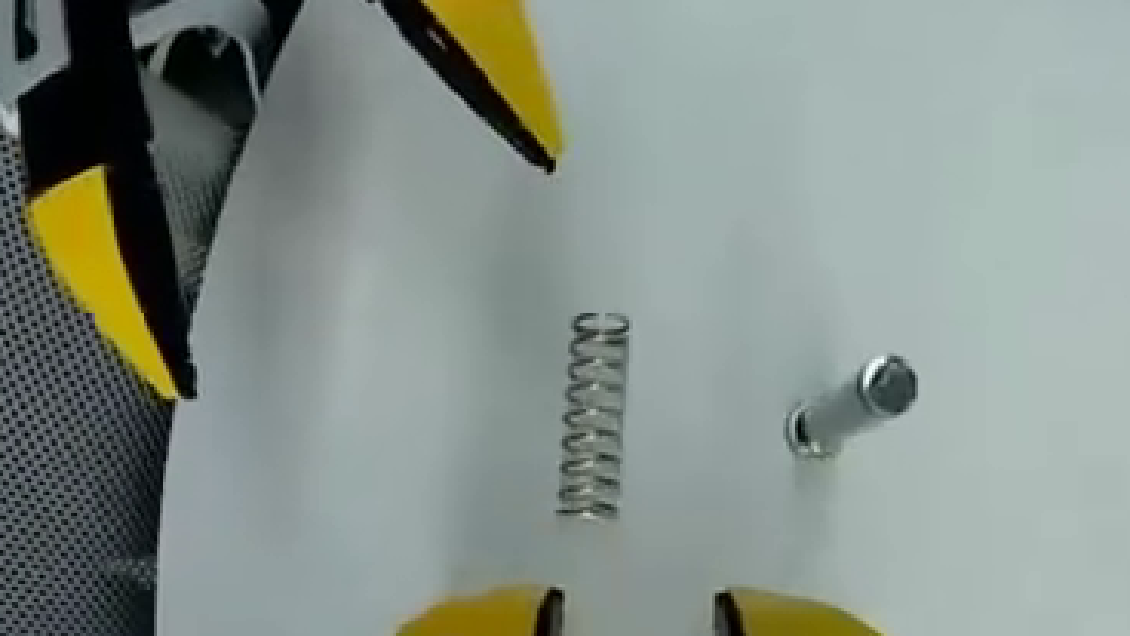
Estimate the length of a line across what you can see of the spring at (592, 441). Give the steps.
Real span ≈ 5.6 cm
Edges: (587, 516), (601, 314)
Span in pixels = sqrt((601 - 587)^2 + (516 - 314)^2) = 202 px
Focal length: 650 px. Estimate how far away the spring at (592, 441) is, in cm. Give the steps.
Depth = focal length * real span / span in pixels = 650 * 5.6 / 202 = 18.0 cm
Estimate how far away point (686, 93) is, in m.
0.210
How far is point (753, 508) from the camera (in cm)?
16.3
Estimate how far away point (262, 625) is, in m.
0.153
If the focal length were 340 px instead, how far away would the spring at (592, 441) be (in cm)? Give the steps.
Depth = focal length * real span / span in pixels = 340 * 5.6 / 202 = 9.4 cm
